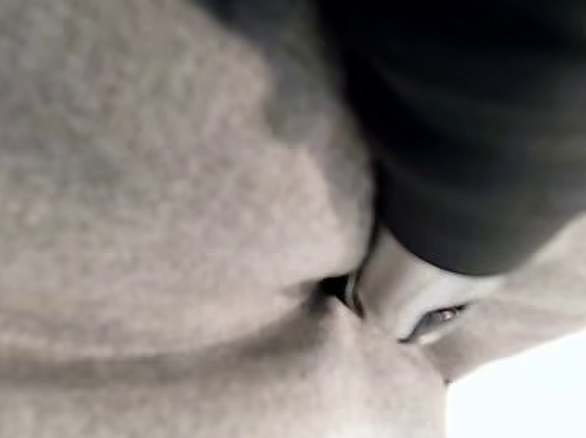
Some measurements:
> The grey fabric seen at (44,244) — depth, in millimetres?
53 millimetres
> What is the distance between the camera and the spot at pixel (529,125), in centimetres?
6.6 centimetres
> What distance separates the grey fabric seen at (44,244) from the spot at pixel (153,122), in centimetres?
1.8 centimetres
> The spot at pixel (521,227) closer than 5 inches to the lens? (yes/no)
yes
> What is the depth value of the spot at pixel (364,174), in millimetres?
73 millimetres
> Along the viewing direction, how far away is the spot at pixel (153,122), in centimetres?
5.4 centimetres
